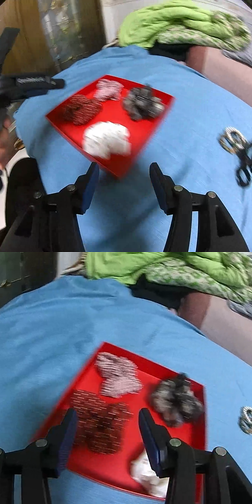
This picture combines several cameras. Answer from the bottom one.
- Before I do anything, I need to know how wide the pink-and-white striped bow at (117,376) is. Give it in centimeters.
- 6.8 centimeters
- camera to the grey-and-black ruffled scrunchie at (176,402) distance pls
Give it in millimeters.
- 237 millimeters
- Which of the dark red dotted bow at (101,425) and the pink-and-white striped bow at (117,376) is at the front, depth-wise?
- The dark red dotted bow
